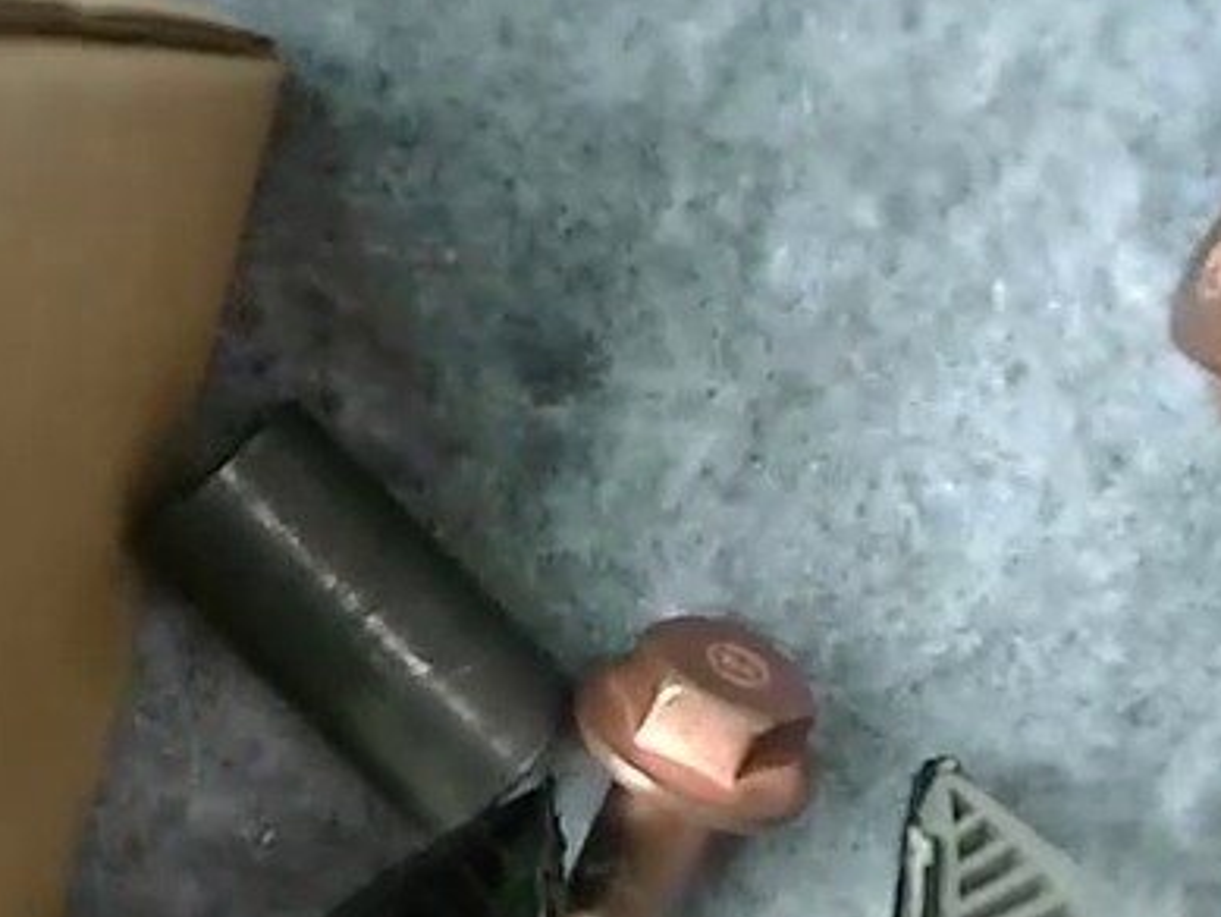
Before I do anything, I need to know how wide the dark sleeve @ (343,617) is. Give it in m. 0.017
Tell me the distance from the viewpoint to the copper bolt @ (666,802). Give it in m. 0.115
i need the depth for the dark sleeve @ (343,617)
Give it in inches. 4.4
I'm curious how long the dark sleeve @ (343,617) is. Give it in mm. 34
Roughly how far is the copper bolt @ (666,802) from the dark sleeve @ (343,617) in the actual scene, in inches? 1.2
